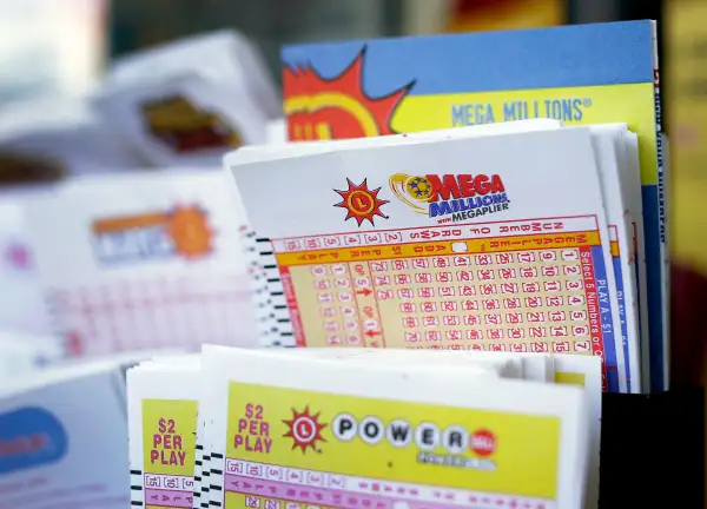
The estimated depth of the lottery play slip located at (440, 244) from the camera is 29.1 cm.
